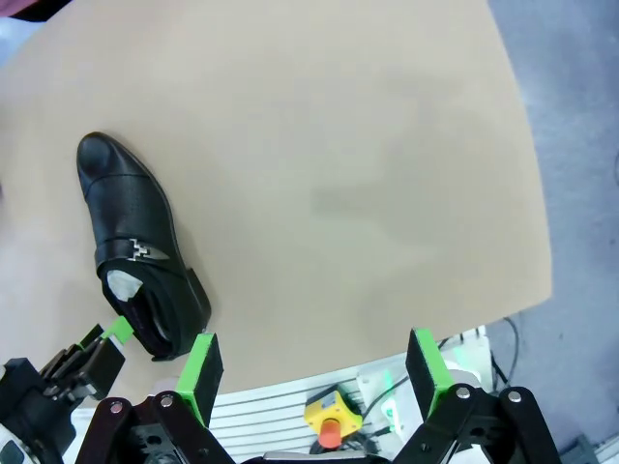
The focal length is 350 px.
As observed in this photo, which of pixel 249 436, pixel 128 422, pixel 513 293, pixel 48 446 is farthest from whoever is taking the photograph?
pixel 249 436

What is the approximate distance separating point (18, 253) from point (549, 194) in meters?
1.675

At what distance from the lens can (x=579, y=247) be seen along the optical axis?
4.103ft

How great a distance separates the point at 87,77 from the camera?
13.69 inches

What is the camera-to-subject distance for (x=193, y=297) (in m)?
0.372

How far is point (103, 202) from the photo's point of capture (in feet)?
1.113

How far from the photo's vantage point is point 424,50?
0.322m

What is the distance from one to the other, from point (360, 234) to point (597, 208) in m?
1.499

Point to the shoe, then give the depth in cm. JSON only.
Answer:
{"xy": [135, 242], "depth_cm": 32.6}

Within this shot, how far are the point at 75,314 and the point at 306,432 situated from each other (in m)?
0.484

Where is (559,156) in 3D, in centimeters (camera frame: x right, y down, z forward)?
(104.0, -34.6, 116.9)

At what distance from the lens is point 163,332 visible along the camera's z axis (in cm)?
34.2

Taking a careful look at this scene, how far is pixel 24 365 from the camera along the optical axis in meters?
0.208

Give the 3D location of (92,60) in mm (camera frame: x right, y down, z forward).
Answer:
(-274, -226, 341)

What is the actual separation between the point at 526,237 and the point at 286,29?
1.200 feet

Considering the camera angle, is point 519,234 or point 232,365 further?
point 232,365

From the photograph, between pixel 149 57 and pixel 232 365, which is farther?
pixel 232 365

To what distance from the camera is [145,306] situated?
33.5cm
